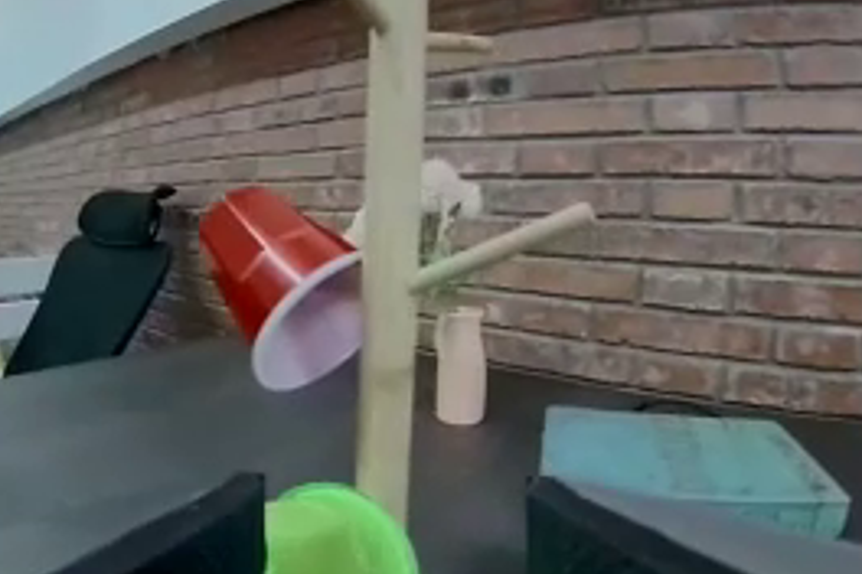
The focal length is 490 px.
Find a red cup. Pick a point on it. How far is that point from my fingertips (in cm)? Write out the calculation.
Where the fingertips would meet: pixel (355, 468), depth ≈ 10.7 cm
Red cup: pixel (285, 275), depth ≈ 18.0 cm
Ahead = object depth − fingertip depth = 18.0 − 10.7 = 7.3 cm
Right of the fingertips ≈ -3.0 cm
Down from the fingertips ≈ -3.9 cm
Total distance = √(ahead² + right² + down²) = √(7.3² + (-3.0)² + (-3.9)²) = 8.8 cm
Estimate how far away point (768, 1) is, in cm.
51.4
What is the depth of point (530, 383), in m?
0.672
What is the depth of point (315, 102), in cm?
97.1
